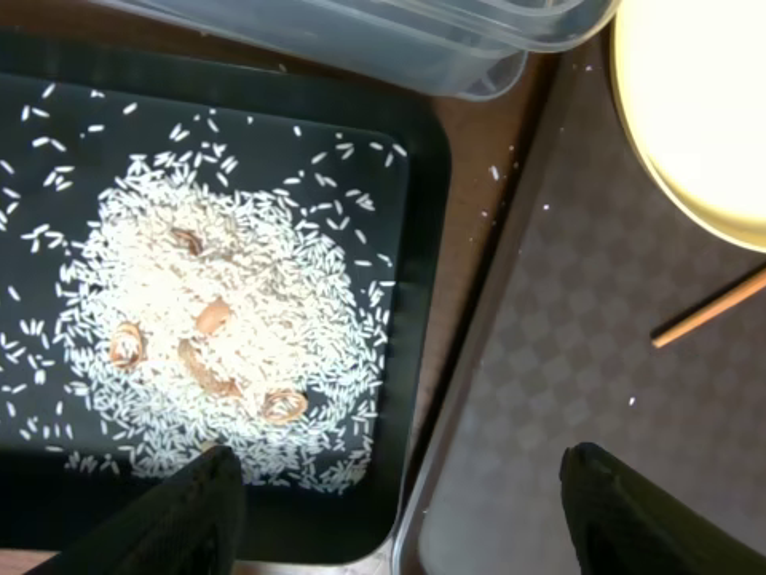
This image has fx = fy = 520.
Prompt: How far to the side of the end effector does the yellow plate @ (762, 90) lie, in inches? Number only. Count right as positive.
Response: 6.6

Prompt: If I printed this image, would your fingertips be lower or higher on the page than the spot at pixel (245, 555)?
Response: higher

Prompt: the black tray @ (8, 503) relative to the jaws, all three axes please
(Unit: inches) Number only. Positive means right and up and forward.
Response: (-6.6, -4.2, 3.4)

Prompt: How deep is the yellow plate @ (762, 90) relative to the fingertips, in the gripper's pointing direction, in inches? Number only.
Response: 7.1

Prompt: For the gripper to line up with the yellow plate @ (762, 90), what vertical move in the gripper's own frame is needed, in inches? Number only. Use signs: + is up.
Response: 2.0

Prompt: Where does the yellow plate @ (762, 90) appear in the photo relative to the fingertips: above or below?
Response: above

